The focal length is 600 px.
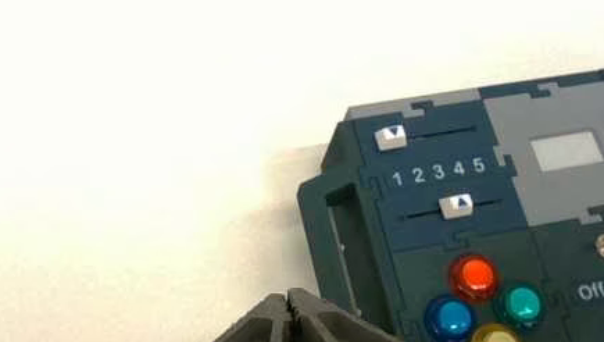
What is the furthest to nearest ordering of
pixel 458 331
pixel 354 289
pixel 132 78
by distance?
pixel 132 78
pixel 354 289
pixel 458 331

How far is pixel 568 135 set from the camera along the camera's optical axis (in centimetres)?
45.2

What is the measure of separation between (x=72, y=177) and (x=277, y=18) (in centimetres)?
23.3

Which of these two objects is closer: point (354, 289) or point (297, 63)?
point (354, 289)

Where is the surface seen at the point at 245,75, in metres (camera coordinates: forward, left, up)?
(0.533, 0.051, 0.083)

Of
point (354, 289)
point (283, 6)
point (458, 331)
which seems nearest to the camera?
point (458, 331)

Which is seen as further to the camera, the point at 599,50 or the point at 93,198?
the point at 599,50

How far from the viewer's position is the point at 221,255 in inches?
18.33

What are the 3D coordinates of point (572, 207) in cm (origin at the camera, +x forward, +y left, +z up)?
(42.9, -18.4, -2.6)

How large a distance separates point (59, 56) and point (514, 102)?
0.373m

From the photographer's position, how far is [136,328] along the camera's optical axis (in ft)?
1.425

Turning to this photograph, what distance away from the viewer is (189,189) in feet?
1.585

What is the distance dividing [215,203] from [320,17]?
20.6 cm

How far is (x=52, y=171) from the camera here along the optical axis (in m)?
0.473

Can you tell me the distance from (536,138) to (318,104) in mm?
177

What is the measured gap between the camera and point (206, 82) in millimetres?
524

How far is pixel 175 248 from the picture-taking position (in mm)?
463

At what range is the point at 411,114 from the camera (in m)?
0.439

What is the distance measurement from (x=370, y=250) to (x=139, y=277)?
17.7 centimetres

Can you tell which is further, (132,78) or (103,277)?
(132,78)

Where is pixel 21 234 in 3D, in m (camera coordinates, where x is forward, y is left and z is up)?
(0.449, 0.219, -0.049)

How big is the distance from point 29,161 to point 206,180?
0.144m

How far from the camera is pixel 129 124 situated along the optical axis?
499mm
